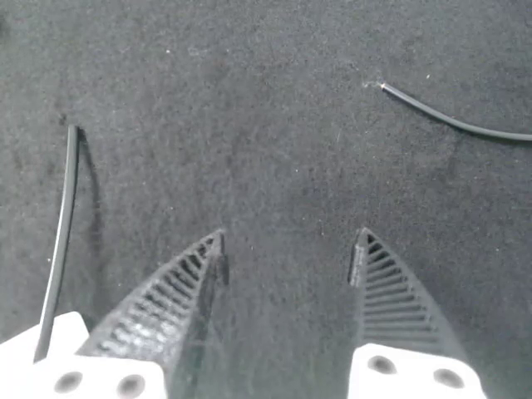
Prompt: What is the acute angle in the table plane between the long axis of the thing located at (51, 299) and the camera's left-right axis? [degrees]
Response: ~87°

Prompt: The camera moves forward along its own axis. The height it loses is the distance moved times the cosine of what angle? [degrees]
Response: ~13°

